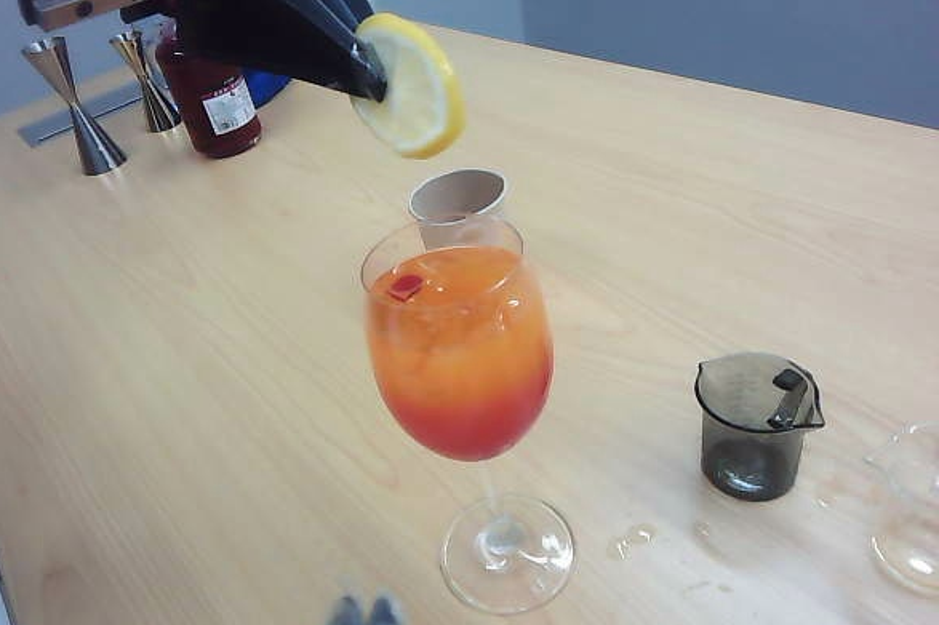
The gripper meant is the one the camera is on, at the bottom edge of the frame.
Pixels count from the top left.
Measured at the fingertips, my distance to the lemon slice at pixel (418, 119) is twenty centimetres.
